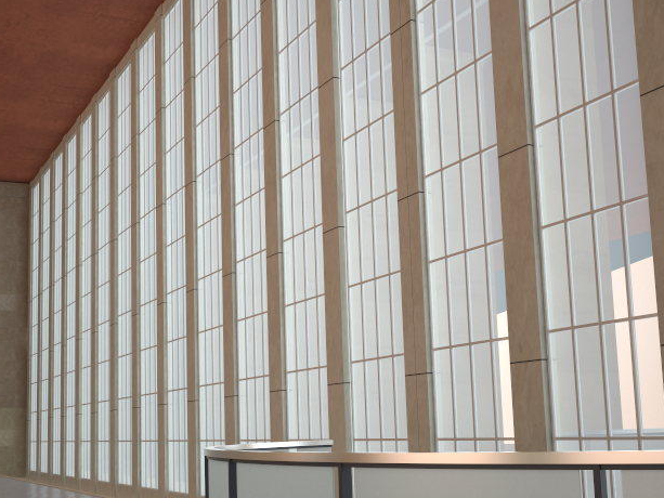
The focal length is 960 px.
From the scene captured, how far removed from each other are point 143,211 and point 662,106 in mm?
25880

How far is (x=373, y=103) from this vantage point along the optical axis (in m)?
20.8

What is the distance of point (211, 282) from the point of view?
2914 centimetres

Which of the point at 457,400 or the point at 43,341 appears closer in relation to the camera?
the point at 457,400

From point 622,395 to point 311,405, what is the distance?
10.2 metres

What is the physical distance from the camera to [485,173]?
55.7ft

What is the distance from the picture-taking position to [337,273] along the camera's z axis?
2148 centimetres

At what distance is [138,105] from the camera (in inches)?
1474

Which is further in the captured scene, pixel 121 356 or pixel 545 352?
pixel 121 356

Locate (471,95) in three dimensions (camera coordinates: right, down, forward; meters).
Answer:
(2.52, -2.76, 17.50)

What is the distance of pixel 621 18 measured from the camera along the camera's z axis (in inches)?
560

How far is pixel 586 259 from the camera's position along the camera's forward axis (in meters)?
14.5

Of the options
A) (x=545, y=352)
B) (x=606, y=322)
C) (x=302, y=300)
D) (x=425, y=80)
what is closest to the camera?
(x=606, y=322)

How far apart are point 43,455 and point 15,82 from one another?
20.9 m

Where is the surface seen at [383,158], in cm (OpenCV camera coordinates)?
(108, -188, 2013)

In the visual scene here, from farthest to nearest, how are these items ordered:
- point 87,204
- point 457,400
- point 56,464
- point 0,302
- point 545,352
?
point 0,302, point 56,464, point 87,204, point 457,400, point 545,352

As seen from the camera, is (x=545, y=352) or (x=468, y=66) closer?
(x=545, y=352)

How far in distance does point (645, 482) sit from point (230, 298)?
2170 cm

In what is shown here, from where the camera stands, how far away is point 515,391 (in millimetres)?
15624

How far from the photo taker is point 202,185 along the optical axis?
30454 millimetres

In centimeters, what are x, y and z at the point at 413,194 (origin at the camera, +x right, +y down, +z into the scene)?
(158, -106, 1879)

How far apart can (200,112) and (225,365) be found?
8582mm

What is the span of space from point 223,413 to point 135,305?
31.9ft
